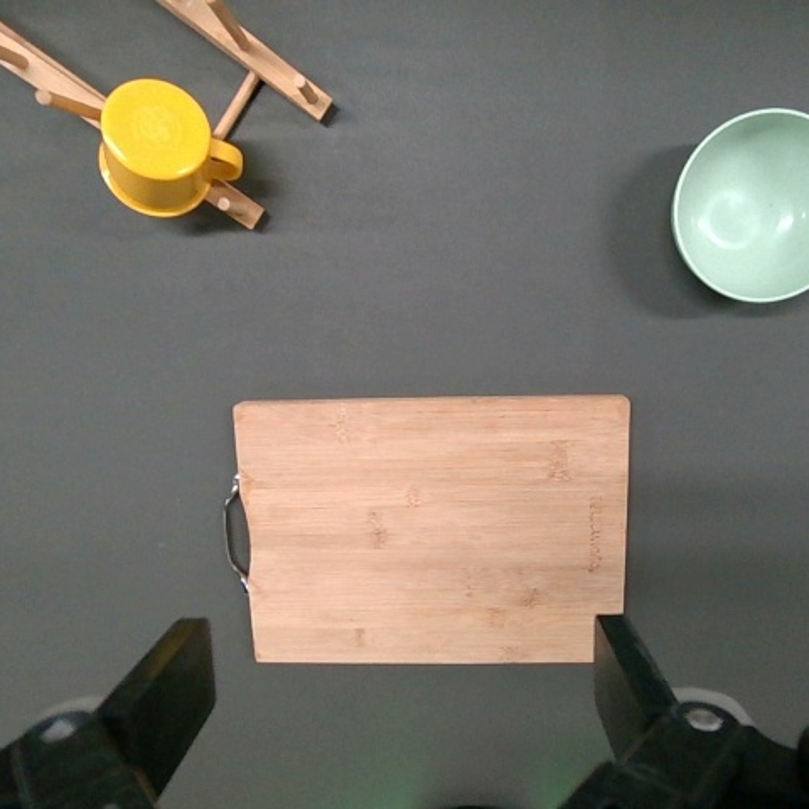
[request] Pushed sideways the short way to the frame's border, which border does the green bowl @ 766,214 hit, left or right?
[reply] Right
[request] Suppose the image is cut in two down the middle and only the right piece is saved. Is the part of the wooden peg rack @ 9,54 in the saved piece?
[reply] No
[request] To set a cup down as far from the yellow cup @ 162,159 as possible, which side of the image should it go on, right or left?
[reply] Right
